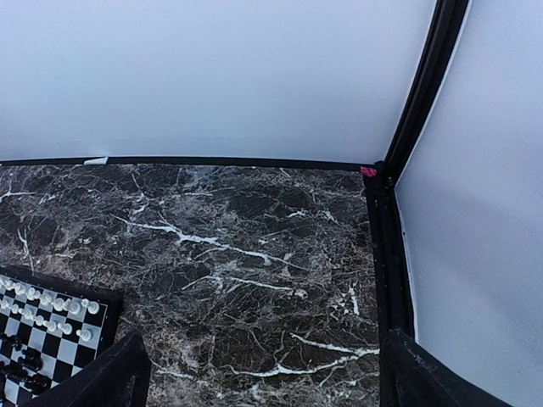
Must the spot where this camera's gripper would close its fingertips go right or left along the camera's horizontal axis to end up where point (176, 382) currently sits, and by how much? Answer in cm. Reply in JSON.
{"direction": "left", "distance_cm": 10.8}

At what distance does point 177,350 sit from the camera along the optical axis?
0.325m

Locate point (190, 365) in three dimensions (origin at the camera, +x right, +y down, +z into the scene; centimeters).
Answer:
(-9.1, 19.8, 31.4)

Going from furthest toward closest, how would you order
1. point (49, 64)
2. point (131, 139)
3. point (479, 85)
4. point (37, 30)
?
point (131, 139)
point (49, 64)
point (37, 30)
point (479, 85)

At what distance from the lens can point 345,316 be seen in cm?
34.5

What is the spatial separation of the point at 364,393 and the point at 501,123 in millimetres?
341

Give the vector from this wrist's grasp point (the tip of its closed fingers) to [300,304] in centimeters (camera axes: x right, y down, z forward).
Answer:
(4.7, 7.8, 26.5)

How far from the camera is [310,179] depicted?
0.478m

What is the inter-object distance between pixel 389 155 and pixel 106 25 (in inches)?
20.18

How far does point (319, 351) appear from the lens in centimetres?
32.2

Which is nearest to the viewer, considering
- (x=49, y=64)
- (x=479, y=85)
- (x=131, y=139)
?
(x=479, y=85)

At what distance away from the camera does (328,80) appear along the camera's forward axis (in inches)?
15.49

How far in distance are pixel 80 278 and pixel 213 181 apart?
27.1 cm

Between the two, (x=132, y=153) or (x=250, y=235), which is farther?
(x=132, y=153)

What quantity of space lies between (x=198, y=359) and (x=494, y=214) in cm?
37.6

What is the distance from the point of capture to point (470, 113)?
279mm

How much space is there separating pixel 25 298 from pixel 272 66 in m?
0.526

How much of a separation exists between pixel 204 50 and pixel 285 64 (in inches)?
4.58

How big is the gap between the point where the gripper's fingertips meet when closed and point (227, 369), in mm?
267

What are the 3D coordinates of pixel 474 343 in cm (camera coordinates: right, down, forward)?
(22.6, 15.0, 23.1)

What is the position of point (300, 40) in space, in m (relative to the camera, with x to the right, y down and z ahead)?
(0.050, -0.221, 0.347)

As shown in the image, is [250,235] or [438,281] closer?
[438,281]

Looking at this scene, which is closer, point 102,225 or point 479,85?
point 479,85

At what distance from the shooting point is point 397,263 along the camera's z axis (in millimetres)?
389

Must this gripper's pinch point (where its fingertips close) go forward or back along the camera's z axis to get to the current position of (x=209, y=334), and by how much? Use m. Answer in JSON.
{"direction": "forward", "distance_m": 0.244}

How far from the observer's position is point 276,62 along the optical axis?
0.378 m

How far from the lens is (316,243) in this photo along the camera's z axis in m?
0.409
